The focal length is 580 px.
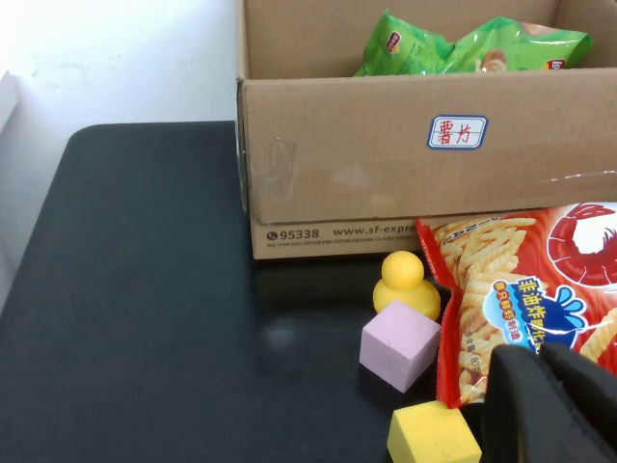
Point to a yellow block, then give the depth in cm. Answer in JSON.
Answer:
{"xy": [432, 434], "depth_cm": 31.3}

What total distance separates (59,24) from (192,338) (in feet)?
1.175

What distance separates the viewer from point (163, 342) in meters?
0.407

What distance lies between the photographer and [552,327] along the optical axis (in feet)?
1.068

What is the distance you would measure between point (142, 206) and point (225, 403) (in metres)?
0.228

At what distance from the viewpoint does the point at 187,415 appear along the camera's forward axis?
36.2cm

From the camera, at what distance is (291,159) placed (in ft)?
1.317

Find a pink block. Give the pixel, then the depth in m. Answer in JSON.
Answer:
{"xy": [401, 342], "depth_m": 0.364}

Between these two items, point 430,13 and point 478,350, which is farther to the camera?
point 430,13

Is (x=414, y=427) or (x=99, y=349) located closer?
(x=414, y=427)

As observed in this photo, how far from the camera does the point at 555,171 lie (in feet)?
1.408

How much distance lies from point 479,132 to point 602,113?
8.4 cm

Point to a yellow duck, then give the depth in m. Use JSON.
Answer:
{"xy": [405, 282], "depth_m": 0.409}

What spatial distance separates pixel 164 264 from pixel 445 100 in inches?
9.77

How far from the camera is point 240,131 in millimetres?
392

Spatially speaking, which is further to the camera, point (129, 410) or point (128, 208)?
point (128, 208)

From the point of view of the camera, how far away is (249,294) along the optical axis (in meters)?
0.442

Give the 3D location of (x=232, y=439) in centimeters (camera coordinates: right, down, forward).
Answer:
(-4.2, 12.0, 35.0)

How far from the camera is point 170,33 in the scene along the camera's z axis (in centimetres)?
58.8

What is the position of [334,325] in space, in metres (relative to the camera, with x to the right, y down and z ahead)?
(0.023, 0.062, 0.419)
